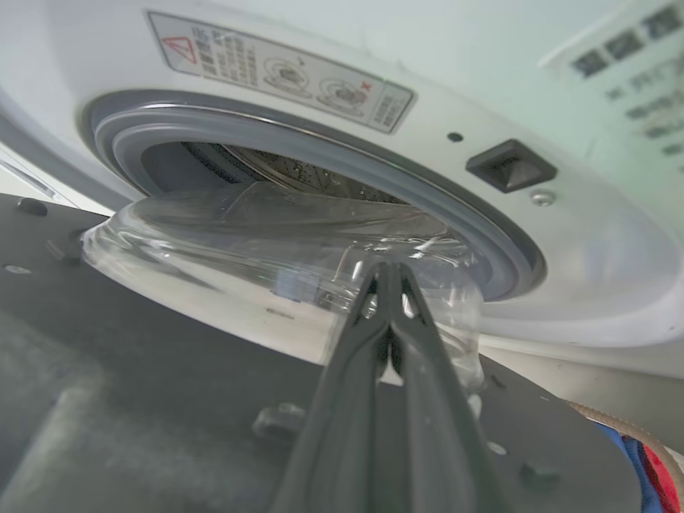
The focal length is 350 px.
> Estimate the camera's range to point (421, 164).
Roughly 5.1in.
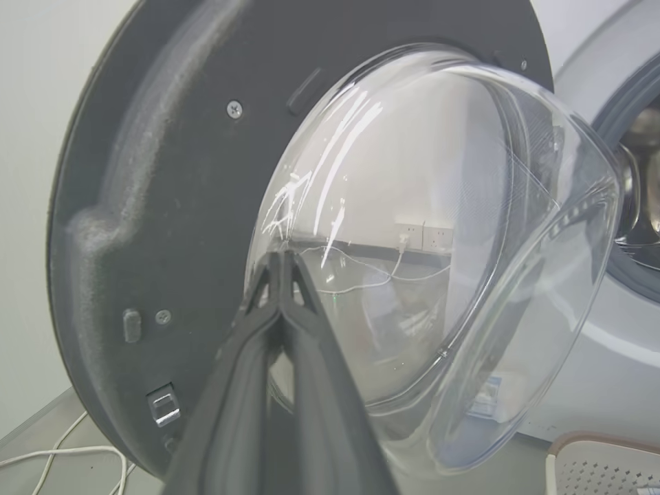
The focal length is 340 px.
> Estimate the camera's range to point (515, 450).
Roughly 24.3in.
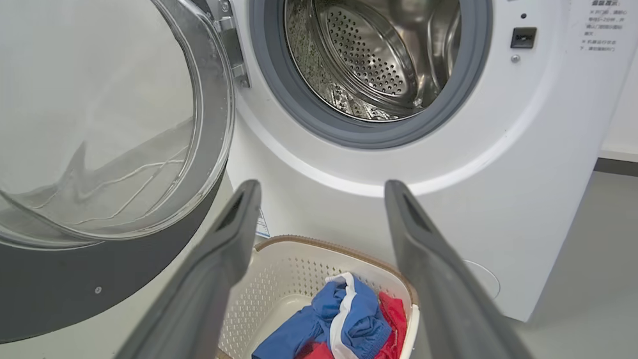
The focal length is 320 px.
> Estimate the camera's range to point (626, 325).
Roughly 21.0in.
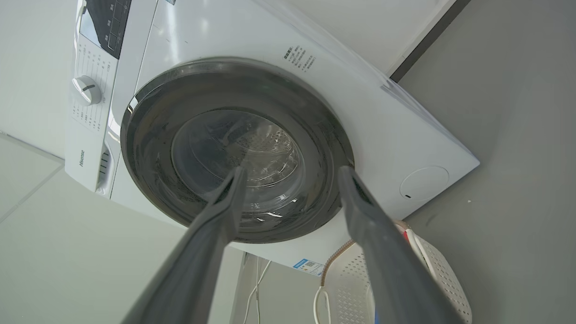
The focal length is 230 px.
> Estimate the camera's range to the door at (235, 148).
Roughly 21.6in.
